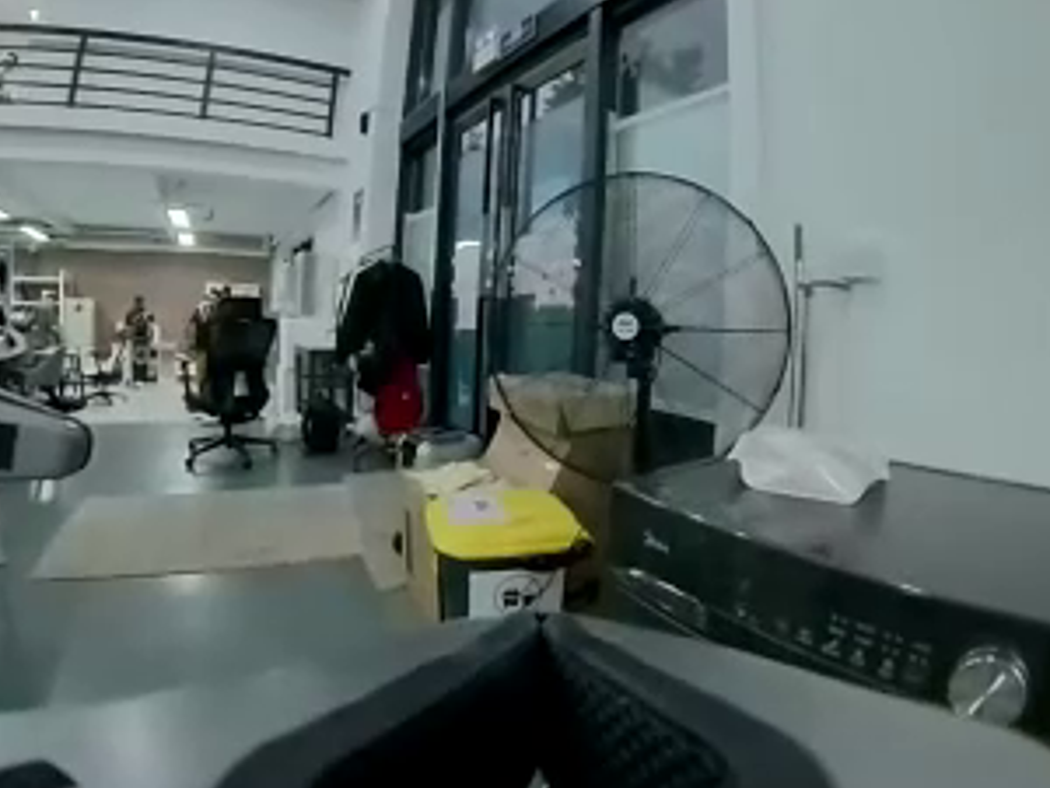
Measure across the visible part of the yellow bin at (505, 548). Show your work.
Actual size ≈ 36.7 cm
Edge pixels: (435, 557), (584, 540)
Size in pixels = √((584 − 435)² + (557 − 540)²) = 150 px
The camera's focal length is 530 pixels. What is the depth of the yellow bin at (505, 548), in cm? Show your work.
Depth = focal length × actual size ÷ size in pixels = 530 × 36.7 ÷ 150 = 129.7 cm
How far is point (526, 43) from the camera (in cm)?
273.8
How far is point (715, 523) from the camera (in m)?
0.56
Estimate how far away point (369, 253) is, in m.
4.28
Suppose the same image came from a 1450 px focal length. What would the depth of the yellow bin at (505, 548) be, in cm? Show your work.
Depth = focal length × actual size ÷ size in pixels = 1450 × 36.7 ÷ 150 = 354.8 cm
